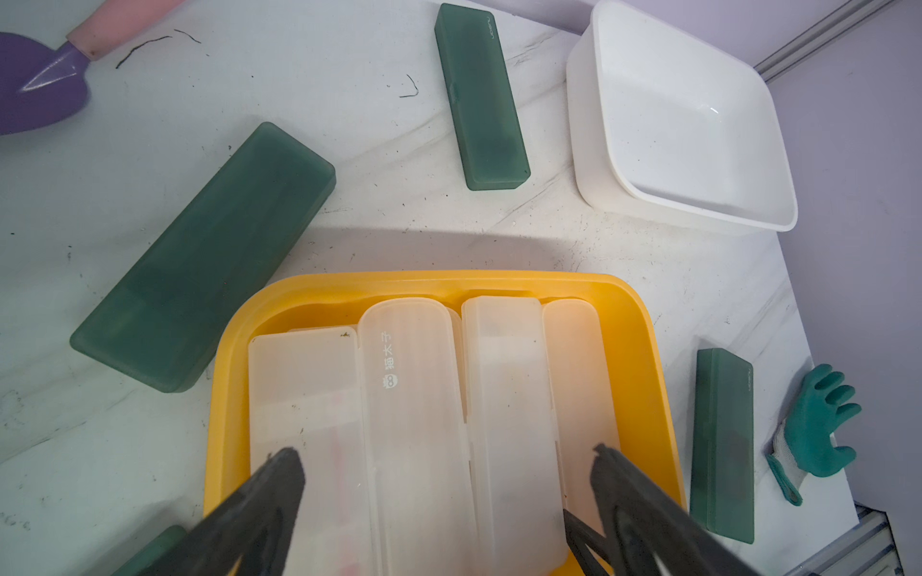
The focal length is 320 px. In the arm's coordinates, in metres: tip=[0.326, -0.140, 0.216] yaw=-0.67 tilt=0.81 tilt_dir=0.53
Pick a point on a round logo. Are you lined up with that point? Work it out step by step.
Round logo: pixel (391, 381)
Where the gripper would land, going straight down: (381, 418)
Offset right in the picture ≈ 0.006 m
Offset up in the picture ≈ 0.023 m
Picture right, in the arm's axes = (cos(yaw), sin(yaw)) = (cos(-0.67), sin(-0.67)) = (0.784, -0.621)
Picture up, in the arm's axes = (-sin(yaw), cos(yaw)) = (0.621, 0.784)
Move = offset right × picture right + offset up × picture up = 0.006 × (0.784, -0.621) + 0.023 × (0.621, 0.784) = (0.019, 0.014) m
Goal = tip + move = (0.326, -0.140) + (0.019, 0.014) = (0.345, -0.126) m
Distance to move = √(0.019² + 0.014²) = 0.024 m
Lined up (within 0.02 m)? 0.024 ≥ 0.02, so no
